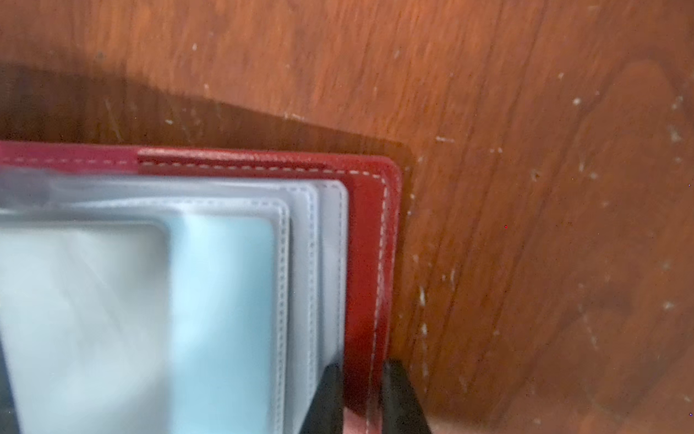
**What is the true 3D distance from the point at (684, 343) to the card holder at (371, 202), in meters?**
0.079 m

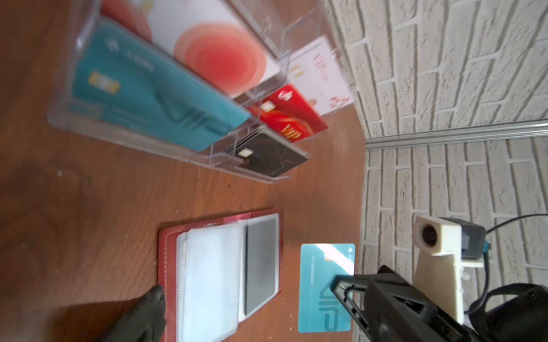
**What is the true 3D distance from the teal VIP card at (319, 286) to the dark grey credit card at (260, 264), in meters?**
0.064 m

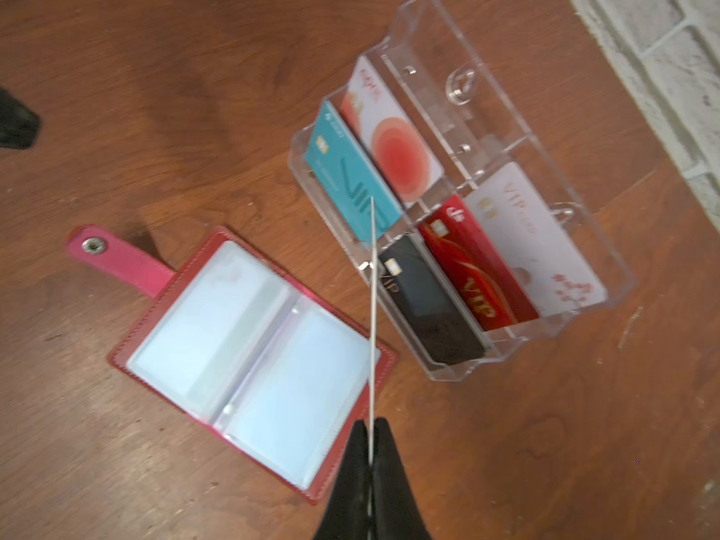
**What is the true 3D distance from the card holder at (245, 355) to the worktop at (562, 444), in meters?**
0.258 m

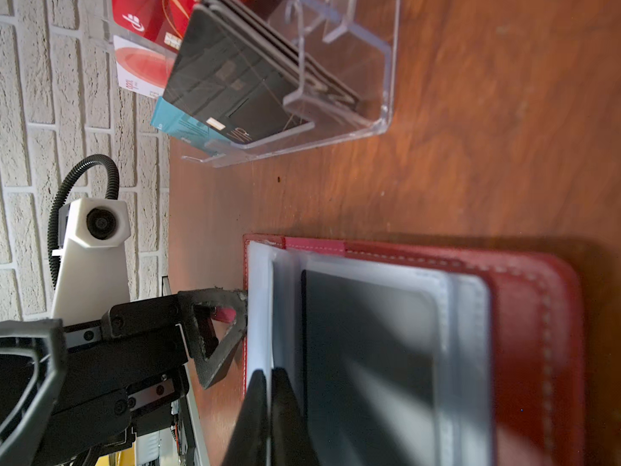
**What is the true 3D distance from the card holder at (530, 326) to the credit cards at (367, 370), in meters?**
0.048 m

